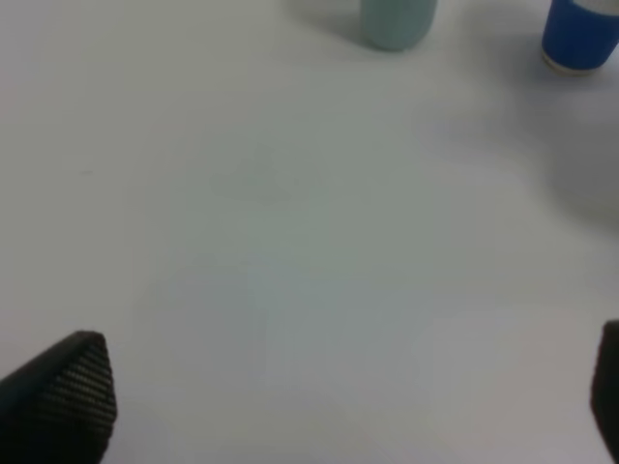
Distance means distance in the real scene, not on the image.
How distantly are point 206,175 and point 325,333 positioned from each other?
0.141 meters

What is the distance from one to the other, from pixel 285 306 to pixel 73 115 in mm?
226

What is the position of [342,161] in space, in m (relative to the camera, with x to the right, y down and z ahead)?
(0.023, -0.045, 0.399)

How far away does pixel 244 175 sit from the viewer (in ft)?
1.281

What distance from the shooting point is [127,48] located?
479 millimetres

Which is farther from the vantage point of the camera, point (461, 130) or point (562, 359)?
point (461, 130)

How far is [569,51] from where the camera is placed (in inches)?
16.82

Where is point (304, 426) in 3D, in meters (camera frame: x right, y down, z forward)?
(-0.002, 0.095, 0.283)

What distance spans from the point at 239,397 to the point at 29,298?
134 millimetres

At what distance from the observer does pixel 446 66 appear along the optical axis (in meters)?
0.464

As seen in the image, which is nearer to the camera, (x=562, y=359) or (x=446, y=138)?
(x=562, y=359)

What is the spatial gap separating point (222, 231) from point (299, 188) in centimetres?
5.9

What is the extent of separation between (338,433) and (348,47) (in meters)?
0.315

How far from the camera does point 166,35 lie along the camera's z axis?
49.1cm

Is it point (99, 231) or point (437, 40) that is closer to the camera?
point (99, 231)

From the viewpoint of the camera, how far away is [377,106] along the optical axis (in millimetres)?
435

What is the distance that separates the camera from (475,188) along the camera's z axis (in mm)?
383

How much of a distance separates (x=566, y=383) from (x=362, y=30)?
318 mm

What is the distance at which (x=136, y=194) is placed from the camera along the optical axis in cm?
37.9

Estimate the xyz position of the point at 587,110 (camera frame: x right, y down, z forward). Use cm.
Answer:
(20.2, -8.6, 43.0)

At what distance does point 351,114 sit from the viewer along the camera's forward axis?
0.429 m
